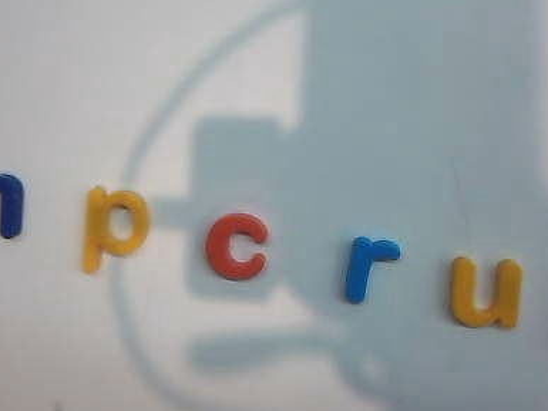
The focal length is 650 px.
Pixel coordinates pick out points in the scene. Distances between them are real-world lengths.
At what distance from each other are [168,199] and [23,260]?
0.062m

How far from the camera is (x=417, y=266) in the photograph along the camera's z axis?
0.758 feet

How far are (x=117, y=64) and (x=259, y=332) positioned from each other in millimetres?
110

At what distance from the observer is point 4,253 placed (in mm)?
243

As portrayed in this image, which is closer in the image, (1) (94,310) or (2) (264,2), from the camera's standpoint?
(2) (264,2)

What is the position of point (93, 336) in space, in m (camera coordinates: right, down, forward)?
(-0.069, 0.050, 0.245)

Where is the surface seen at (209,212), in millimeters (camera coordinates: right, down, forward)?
(-23, 3, 234)

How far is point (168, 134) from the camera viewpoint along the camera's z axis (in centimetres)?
23.1

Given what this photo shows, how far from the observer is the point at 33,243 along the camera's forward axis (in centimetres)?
24.2

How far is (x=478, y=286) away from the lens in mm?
230

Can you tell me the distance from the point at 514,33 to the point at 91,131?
0.489 feet

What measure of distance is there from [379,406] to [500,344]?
4.8cm

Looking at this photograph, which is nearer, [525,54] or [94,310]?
[525,54]

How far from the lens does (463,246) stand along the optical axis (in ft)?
0.750

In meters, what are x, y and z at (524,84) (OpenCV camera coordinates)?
(0.083, -0.040, 0.219)

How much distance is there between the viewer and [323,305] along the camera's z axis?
0.236 meters

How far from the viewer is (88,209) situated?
233mm

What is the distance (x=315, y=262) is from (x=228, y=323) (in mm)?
40

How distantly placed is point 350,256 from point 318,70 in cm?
6.6

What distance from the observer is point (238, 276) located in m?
0.233
